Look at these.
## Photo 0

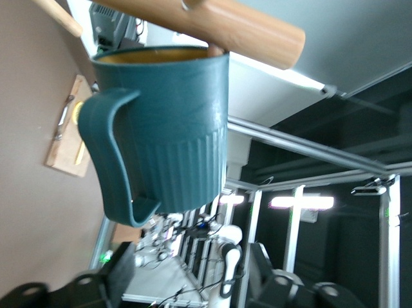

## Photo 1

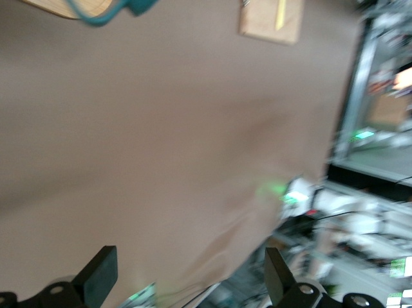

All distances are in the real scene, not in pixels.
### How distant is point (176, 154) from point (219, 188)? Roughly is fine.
That's roughly 244 mm.

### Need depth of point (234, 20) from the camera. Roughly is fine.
Estimated at 601 mm.

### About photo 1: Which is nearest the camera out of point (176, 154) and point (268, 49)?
The closer one is point (176, 154).

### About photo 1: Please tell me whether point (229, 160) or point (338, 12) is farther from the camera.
Point (338, 12), I'd say.

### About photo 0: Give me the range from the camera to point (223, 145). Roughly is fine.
I'd estimate 172 mm.

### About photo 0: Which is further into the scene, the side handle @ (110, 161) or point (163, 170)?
Point (163, 170) is further.

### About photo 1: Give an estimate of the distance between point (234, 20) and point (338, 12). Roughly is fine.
Around 794 mm.

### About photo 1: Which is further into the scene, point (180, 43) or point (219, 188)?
The more distant is point (219, 188).

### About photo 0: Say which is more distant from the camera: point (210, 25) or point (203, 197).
Point (203, 197) is deeper.

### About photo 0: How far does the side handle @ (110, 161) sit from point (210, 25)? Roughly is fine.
They're about 104 mm apart.

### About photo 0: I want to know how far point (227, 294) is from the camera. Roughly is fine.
The depth is 1204 mm.

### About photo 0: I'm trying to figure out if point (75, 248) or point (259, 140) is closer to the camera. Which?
Should be point (259, 140).

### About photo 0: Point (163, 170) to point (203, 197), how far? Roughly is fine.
Approximately 43 mm.

